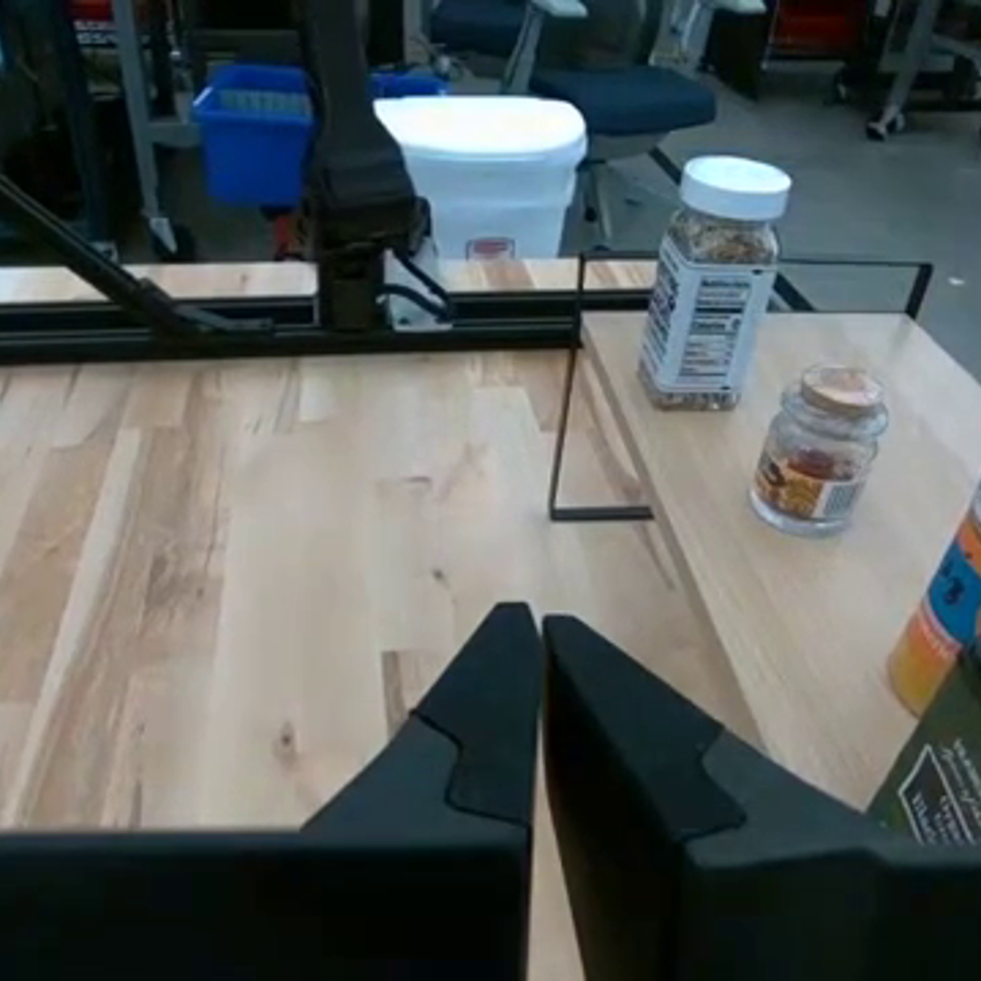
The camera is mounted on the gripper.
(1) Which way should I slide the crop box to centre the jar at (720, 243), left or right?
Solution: Right.
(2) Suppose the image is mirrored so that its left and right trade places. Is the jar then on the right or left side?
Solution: Left.
